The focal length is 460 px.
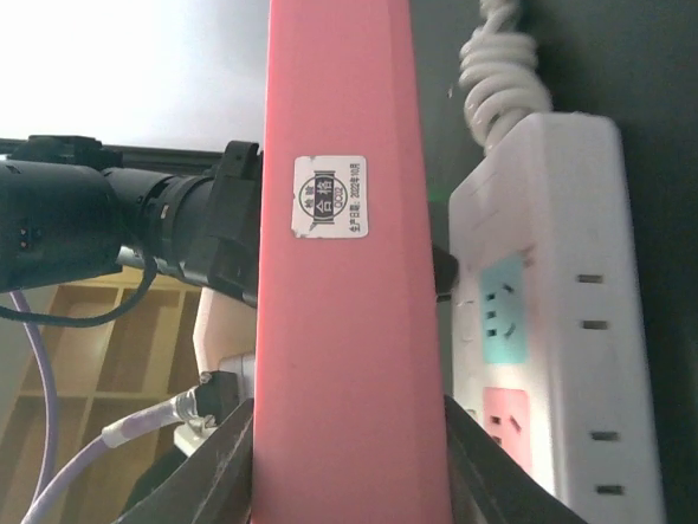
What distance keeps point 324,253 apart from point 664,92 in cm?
11.3

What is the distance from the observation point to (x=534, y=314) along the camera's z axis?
0.437ft

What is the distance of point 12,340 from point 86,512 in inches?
49.11

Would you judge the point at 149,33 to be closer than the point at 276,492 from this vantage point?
No

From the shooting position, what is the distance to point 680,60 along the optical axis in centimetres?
12.2

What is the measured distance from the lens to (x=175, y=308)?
3672 millimetres

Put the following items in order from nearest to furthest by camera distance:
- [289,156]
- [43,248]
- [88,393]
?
[289,156]
[43,248]
[88,393]

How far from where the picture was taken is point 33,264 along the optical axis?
183 mm

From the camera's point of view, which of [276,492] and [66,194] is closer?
[276,492]

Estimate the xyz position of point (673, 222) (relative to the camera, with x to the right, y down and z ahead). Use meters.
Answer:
(0.085, -0.010, 0.122)

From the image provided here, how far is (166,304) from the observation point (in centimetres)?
367.8

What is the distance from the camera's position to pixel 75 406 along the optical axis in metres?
3.093

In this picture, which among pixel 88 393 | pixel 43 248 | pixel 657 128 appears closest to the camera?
pixel 657 128

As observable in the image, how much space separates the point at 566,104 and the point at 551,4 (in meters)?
0.047

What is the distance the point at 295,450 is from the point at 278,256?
30 mm

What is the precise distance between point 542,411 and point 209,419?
0.447ft

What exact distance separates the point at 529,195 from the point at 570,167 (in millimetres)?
15

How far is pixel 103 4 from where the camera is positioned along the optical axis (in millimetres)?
563

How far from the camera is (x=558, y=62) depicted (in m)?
0.180

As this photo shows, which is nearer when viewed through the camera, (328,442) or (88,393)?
(328,442)

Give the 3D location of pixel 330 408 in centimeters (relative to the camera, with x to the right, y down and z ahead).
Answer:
(-0.3, 2.2, 6.9)

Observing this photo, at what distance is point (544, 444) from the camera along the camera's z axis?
0.124 m

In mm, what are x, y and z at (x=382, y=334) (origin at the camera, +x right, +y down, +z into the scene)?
(5, 11, 72)
